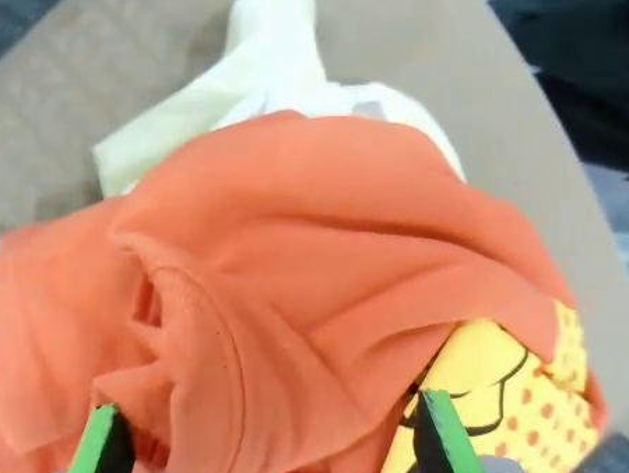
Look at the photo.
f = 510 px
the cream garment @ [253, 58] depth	8.0 inches
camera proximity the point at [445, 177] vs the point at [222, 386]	The point at [222, 386]
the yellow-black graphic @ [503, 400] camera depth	6.8 inches
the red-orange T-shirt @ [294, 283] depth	5.9 inches
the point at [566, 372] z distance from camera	7.4 inches
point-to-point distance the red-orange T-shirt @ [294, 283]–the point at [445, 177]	2.5 inches
